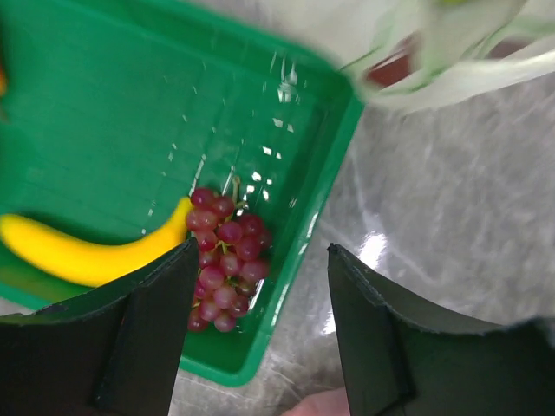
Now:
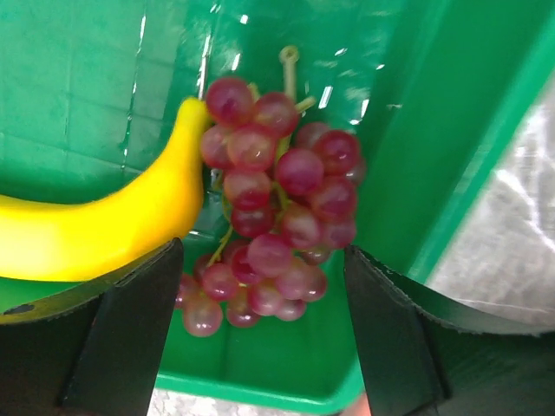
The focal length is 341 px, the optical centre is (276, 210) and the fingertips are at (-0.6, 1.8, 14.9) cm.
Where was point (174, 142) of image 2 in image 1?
[173, 217]
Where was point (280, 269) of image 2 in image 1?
[216, 285]
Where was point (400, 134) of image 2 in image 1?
[293, 225]
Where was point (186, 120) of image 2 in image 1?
[181, 207]
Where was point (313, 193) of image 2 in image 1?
[236, 244]
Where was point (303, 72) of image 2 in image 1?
[243, 189]
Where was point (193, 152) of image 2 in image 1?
[182, 223]
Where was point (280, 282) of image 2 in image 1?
[216, 294]
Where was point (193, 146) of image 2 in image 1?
[182, 220]
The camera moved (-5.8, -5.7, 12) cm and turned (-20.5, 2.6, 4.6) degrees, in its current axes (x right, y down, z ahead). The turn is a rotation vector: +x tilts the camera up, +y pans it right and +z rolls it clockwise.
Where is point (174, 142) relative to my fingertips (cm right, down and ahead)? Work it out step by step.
In image 1: (173, 217)
Lens distortion: small
Corrected for the turn = (173, 217) rotated by (20.5, -2.6, -4.6) degrees = (145, 99)
Shift in y = 99 − 142 = -43 px
Pixels from centre = 99 − 210 = -111 px
Depth = (focal length × move down − pixels from centre × move ahead) / shift = (341 × (-5.7) − (-111) × 12) / (-43) = (-1943.7 − (-1332)) / (-43) = -611.7 / (-43) = 14.2 cm
Right of the camera = (x − centre x) × depth / focal length = (174 − 276) × 14.2 / 341 = -4.2 cm
Down from the camera = (y − centre y) × depth / focal length = (142 − 210) × 14.2 / 341 = -2.8 cm
From the fingertips = (right, down, depth) − fingertips = (-4.2, -2.8, 14.2) − (-0.6, 1.8, 14.9) = (-3.6, -4.6, -0.7) cm
Would closing now pinch that exact spot? no
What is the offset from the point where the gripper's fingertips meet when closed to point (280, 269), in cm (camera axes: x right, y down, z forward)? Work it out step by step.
In image 1: (216, 285)
Lens distortion: small
Corrected for the turn = (216, 285) rotated by (20.5, -2.6, -4.6) degrees = (202, 167)
Shift in y = 167 − 269 = -102 px
Pixels from centre = 167 − 210 = -43 px
Depth = (focal length × move down − pixels from centre × move ahead) / shift = (341 × (-5.7) − (-43) × 12) / (-102) = (-1943.7 − (-516)) / (-102) = -1427.7 / (-102) = 14.0 cm
Right of the camera = (x − centre x) × depth / focal length = (280 − 276) × 14.0 / 341 = 0.2 cm
Down from the camera = (y − centre y) × depth / focal length = (269 − 210) × 14.0 / 341 = 2.4 cm
From the fingertips = (right, down, depth) − fingertips = (0.2, 2.4, 14.0) − (-0.6, 1.8, 14.9) = (0.8, 0.6, -0.9) cm
Would closing now pinch that exact spot? yes
